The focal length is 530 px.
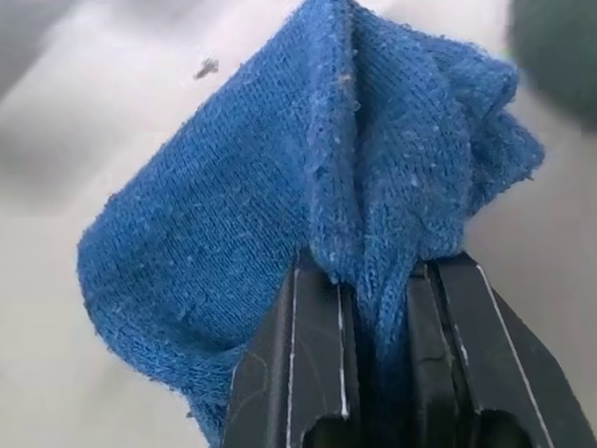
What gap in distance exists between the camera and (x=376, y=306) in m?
0.07

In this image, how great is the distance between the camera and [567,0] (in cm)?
14.5

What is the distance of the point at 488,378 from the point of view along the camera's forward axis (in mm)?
61

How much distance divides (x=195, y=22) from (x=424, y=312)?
164mm

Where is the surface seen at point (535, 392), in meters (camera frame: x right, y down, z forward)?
(0.027, 0.020, 0.061)

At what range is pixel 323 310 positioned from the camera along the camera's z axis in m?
0.07

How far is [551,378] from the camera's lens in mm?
63

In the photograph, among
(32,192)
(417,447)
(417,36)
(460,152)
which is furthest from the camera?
(32,192)

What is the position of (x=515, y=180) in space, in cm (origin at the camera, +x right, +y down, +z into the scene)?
(4.1, -0.8, 9.6)

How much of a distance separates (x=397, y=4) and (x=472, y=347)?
13.7cm

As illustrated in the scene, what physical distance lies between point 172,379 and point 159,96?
4.62 inches

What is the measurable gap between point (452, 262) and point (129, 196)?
70 millimetres

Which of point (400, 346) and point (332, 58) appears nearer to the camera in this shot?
point (400, 346)

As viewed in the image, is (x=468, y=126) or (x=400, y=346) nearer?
(x=400, y=346)

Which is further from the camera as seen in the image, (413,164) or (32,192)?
(32,192)

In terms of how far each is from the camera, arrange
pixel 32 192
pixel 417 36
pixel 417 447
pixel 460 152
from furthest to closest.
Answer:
pixel 32 192
pixel 417 36
pixel 460 152
pixel 417 447

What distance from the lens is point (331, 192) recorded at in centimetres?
7.8

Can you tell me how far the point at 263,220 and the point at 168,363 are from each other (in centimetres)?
3.2

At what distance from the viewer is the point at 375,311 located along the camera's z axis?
0.07 metres

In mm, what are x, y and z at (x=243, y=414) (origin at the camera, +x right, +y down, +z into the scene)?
(-6, 22, 62)

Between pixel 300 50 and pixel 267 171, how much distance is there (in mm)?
26

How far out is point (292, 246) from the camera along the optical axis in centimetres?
10.1

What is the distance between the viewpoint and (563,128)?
0.14m
